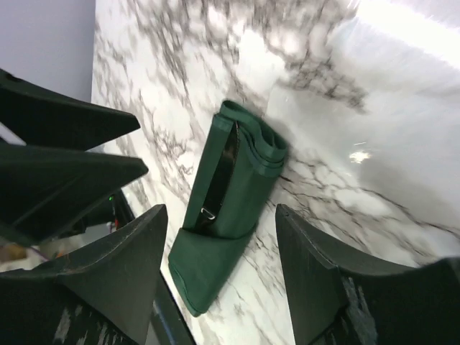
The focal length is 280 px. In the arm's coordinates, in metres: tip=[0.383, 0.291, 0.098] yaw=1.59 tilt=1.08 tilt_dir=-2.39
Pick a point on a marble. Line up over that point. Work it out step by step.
Marble: pixel (355, 79)
Spot straight below the gripper: (316, 188)
Error right in the picture ≈ 0.026 m
Error up in the picture ≈ 0.072 m
Picture right, in the arm's axes = (cos(yaw), sin(yaw)) = (cos(1.59), sin(1.59)) = (-0.019, 1.000)
Picture up, in the arm's axes = (-sin(yaw), cos(yaw)) = (-1.000, -0.019)
Move = error right · picture right + error up · picture up = 0.026 · (-0.019, 1.000) + 0.072 · (-1.000, -0.019) = (-0.072, 0.025) m
New position = tip + move = (0.383, 0.291) + (-0.072, 0.025) = (0.311, 0.316) m
Length of the move = √((-0.072)² + 0.025²) = 0.076 m
Lined up already (within 0.02 m)? 0.076 ≥ 0.02, so no
